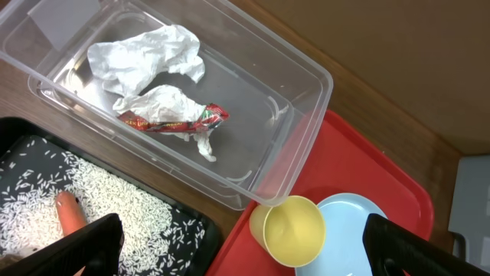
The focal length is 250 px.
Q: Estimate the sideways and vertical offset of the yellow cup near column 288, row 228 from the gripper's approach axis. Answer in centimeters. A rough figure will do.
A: The alignment correction needed for the yellow cup near column 288, row 228 in the gripper's own frame is 6 cm to the right and 18 cm down.
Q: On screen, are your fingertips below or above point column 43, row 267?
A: In the photo, the fingertips are above point column 43, row 267.
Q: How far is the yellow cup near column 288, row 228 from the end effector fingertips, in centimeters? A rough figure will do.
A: From the end effector fingertips to the yellow cup near column 288, row 228 it is 25 cm.
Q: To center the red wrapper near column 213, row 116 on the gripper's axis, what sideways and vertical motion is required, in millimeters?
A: Aligning the claw with the red wrapper near column 213, row 116 in the end effector's frame takes 39 mm to the left and 36 mm down.
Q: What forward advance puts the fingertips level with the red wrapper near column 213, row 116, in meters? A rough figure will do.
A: Along where the gripper points, the separation between its tips and the red wrapper near column 213, row 116 is 0.21 m.
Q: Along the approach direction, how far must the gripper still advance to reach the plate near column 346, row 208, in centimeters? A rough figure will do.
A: The approach depth from the fingertips to the plate near column 346, row 208 is about 24 cm.
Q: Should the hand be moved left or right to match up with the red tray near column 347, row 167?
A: In the photo, the red tray near column 347, row 167 is found to the right of the gripper.
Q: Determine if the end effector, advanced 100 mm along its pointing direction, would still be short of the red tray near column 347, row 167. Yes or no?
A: yes
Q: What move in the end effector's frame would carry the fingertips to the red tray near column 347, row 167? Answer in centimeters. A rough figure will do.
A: In the end effector's own frame, reaching the red tray near column 347, row 167 takes a move of 17 cm to the right, 15 cm down and 28 cm forward.
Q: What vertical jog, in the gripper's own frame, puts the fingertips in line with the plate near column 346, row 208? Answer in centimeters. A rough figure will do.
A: In the gripper's own frame, the vertical correction needed to align with the plate near column 346, row 208 is 20 cm down.
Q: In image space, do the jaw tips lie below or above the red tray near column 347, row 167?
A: In the picture, the jaw tips are below the red tray near column 347, row 167.
